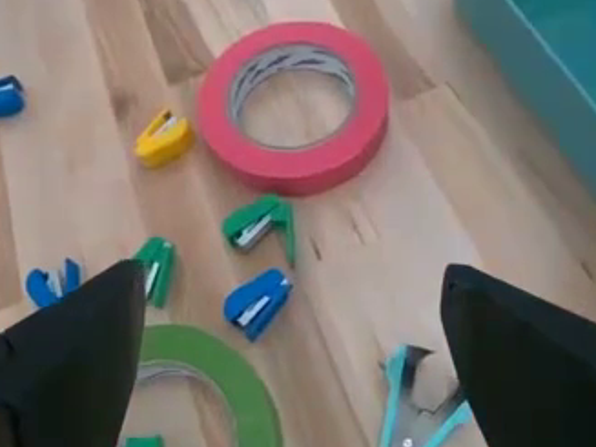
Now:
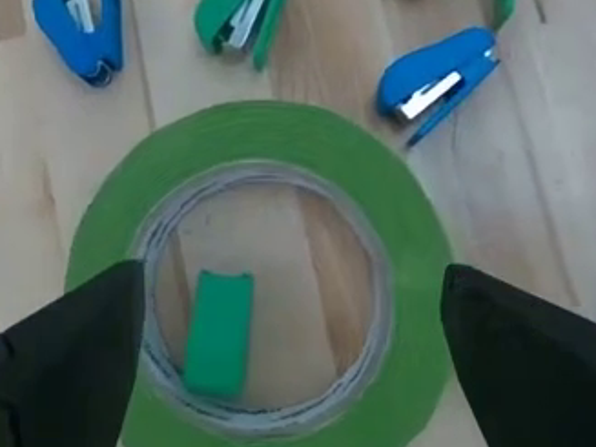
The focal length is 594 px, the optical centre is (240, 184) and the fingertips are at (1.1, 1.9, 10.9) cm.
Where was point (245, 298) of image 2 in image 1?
out of view
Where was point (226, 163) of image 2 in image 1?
[143, 363]
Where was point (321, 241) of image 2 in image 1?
[204, 410]
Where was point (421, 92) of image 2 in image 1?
[248, 309]
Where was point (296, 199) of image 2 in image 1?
[187, 384]
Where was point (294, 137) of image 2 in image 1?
[180, 345]
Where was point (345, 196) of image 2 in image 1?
[206, 376]
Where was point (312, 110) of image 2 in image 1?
[189, 328]
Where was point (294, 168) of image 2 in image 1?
[176, 363]
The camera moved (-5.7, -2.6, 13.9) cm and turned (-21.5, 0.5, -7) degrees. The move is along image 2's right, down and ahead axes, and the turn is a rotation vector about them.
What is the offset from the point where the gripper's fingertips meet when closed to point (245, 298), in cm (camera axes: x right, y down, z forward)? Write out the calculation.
Same point in image 1: out of view, so can't triangulate
Depth by eye ≈ 18.7 cm
Right of the camera = (x - centre x) · depth / focal length = (245 - 240) · 18.7 / 594 = 0.2 cm
Down from the camera = (y - centre y) · depth / focal length = (298 - 184) · 18.7 / 594 = 3.6 cm
From the fingertips = (right, down, depth) - fingertips = (0.2, 3.6, 18.7) - (1.1, 1.9, 10.9) = (-0.9, 1.7, 7.8) cm
Would closing now pinch that exact spot? no
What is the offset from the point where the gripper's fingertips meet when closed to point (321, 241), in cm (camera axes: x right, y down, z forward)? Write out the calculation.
Same point in image 1: (204, 410)
Lens distortion: small
With the camera's turn undone = (204, 410) rotated by (21.5, -0.5, 7) degrees = (189, 172)
Shift in x = 189 - 321 = -132 px
Pixels from centre = 189 - 240 = -51 px
Depth = (focal length · move right - pixels from centre · move ahead) / shift = (594 · (-5.7) - (-51) · 13.9) / (-132) = (-3385.8 - (-708.9)) / (-132) = -2676.9 / (-132) = 20.3 cm
Right of the camera = (x - centre x) · depth / focal length = (321 - 240) · 20.3 / 594 = 2.8 cm
Down from the camera = (y - centre y) · depth / focal length = (241 - 184) · 20.3 / 594 = 1.9 cm
From the fingertips = (right, down, depth) - fingertips = (2.8, 1.9, 20.3) - (1.1, 1.9, 10.9) = (1.7, 0.0, 9.4) cm
Would closing now pinch that exact spot? no
